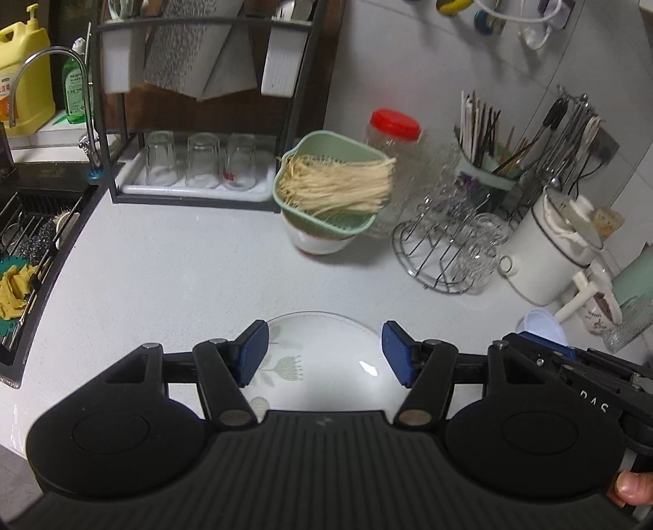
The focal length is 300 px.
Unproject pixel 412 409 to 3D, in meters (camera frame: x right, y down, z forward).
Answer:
(0.020, 0.036, 0.064)

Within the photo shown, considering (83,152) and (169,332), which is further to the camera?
(83,152)

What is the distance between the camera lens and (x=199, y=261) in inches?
15.26

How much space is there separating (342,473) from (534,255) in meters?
0.566

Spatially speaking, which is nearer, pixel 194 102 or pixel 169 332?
pixel 169 332

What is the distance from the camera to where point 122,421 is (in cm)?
5.0

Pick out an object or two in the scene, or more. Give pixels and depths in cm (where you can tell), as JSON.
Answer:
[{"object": "red-lidded jar", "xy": [391, 138], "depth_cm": 47.9}, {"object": "white counter", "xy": [183, 285], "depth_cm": 35.6}, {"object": "white pot", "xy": [559, 248], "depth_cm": 41.8}, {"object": "wire glass rack", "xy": [449, 241]}, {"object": "white bowl", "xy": [322, 242], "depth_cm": 38.5}, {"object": "sink", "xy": [51, 178]}]

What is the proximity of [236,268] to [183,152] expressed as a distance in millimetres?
232

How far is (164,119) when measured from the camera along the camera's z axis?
1.373ft

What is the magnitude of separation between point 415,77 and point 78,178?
2.179ft

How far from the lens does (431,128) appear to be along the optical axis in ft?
1.767

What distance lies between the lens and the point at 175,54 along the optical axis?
11.14 inches

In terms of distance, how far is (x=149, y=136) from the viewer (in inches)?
16.43

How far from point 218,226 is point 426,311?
1.089ft

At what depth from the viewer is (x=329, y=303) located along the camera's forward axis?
1.308 feet

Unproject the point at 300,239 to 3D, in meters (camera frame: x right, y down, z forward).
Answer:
(-0.033, -0.021, 0.395)

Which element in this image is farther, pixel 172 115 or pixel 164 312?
pixel 172 115

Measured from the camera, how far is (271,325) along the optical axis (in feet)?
1.035
